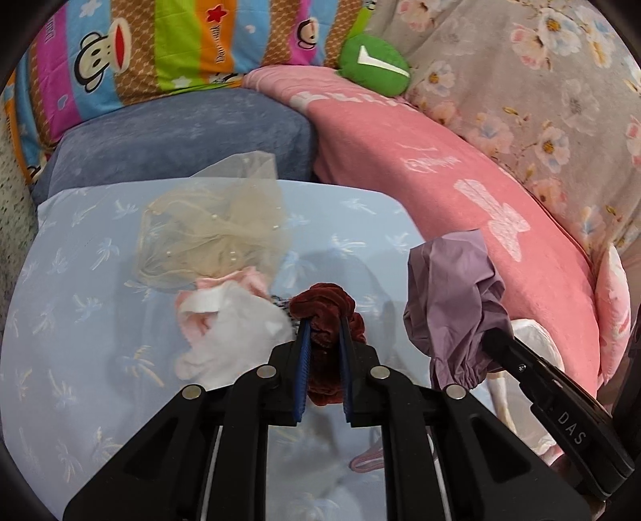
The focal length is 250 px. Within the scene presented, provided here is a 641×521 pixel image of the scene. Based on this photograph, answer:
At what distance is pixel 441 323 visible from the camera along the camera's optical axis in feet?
0.45

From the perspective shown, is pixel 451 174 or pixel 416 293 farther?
pixel 451 174

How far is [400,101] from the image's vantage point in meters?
0.96

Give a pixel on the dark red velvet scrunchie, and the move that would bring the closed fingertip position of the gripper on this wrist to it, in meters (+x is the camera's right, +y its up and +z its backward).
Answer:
(323, 299), offset (-0.001, 0.017, 0.013)

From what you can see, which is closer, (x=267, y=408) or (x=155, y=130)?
(x=267, y=408)

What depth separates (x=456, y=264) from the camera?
13.4 cm

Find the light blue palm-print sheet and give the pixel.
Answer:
[80,281]

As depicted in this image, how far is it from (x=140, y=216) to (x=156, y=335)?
0.18 meters

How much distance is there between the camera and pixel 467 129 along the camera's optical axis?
82.8cm

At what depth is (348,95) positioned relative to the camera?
2.242ft

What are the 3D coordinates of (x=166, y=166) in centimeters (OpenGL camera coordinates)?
(-32.0, 19.2, -39.1)

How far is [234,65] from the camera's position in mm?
613

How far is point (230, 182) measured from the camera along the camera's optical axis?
251mm

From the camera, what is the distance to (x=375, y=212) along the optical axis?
392mm

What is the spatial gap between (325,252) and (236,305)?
5.25 inches

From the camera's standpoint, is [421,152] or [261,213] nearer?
[261,213]

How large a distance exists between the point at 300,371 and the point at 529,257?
56.8 centimetres

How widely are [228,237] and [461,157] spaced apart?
0.72 metres

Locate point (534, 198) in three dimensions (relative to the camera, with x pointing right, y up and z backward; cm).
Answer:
(88.1, 27.0, -73.9)
